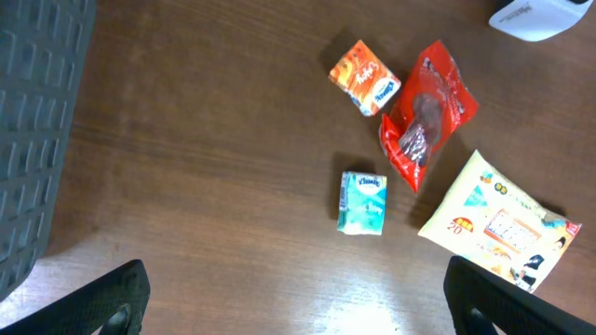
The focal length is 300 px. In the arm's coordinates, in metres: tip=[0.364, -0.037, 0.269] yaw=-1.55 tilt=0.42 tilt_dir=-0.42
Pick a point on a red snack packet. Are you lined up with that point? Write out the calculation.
Red snack packet: at (435, 106)
Where the gripper would land: (254, 178)
Gap right in the picture ≈ 0.215 m
Gap up in the picture ≈ 0.090 m
Picture right, in the arm's axes = (cos(yaw), sin(yaw)) = (cos(-1.55), sin(-1.55)) = (0.021, -1.000)
Picture up, in the arm's axes = (-sin(yaw), cos(yaw)) = (1.000, 0.021)
Move = gap right * picture right + gap up * picture up = 0.215 * (0.021, -1.000) + 0.090 * (1.000, 0.021) = (0.095, -0.213) m
New position = tip + move = (0.364, -0.037) + (0.095, -0.213) = (0.459, -0.250) m
Distance to move = sqrt(0.095^2 + (-0.213)^2) = 0.233 m
Lined up (within 0.02 m)? 0.233 >= 0.02, so no
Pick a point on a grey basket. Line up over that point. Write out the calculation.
Grey basket: at (47, 26)
Where the gripper would land: (254, 178)
Gap right in the picture ≈ -0.167 m
Gap up in the picture ≈ 0.133 m
Picture right, in the arm's axes = (cos(yaw), sin(yaw)) = (cos(-1.55), sin(-1.55)) = (0.021, -1.000)
Picture up, in the arm's axes = (-sin(yaw), cos(yaw)) = (1.000, 0.021)
Move = gap right * picture right + gap up * picture up = -0.167 * (0.021, -1.000) + 0.133 * (1.000, 0.021) = (0.129, 0.170) m
New position = tip + move = (0.364, -0.037) + (0.129, 0.170) = (0.493, 0.133) m
Distance to move = sqrt(0.129^2 + 0.170^2) = 0.213 m
Lined up before the move (within 0.02 m)? 0.213 >= 0.02, so no
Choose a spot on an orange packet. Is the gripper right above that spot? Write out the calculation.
Orange packet: at (360, 74)
Where the gripper would land: (254, 178)
Gap right in the picture ≈ 0.121 m
Gap up in the picture ≈ 0.124 m
Picture right, in the arm's axes = (cos(yaw), sin(yaw)) = (cos(-1.55), sin(-1.55)) = (0.021, -1.000)
Picture up, in the arm's axes = (-sin(yaw), cos(yaw)) = (1.000, 0.021)
Move = gap right * picture right + gap up * picture up = 0.121 * (0.021, -1.000) + 0.124 * (1.000, 0.021) = (0.127, -0.118) m
New position = tip + move = (0.364, -0.037) + (0.127, -0.118) = (0.491, -0.155) m
Distance to move = sqrt(0.127^2 + (-0.118)^2) = 0.173 m
Lined up (within 0.02 m)? 0.173 >= 0.02, so no
